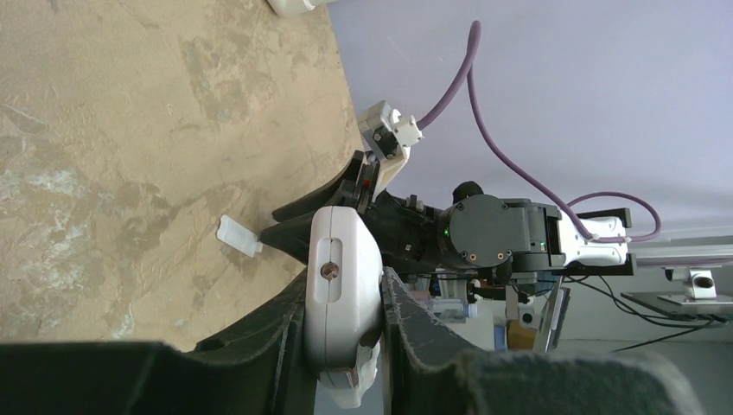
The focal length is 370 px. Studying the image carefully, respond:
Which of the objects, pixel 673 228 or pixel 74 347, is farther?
pixel 673 228

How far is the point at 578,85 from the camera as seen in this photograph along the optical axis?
664 mm

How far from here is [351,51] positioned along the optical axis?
712 millimetres

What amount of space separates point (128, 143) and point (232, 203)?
0.373 feet

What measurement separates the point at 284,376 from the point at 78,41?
0.270 m

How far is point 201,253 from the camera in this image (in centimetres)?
31.7

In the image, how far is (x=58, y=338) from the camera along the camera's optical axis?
0.209m

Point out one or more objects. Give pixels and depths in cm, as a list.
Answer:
- remote control (341, 269): 10.3 cm

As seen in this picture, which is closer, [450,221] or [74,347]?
[74,347]

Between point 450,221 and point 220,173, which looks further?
point 220,173

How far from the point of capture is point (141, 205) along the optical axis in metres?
0.265

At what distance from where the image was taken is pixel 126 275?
25.1 cm

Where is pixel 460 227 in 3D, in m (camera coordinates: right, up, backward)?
(0.067, -0.013, -0.282)

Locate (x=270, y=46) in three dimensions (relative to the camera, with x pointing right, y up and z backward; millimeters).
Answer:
(-123, 200, -450)

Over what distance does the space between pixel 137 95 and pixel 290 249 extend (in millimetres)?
184

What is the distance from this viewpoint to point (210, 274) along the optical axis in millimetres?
324

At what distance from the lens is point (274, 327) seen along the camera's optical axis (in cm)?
8.5

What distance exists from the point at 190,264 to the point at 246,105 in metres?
0.182
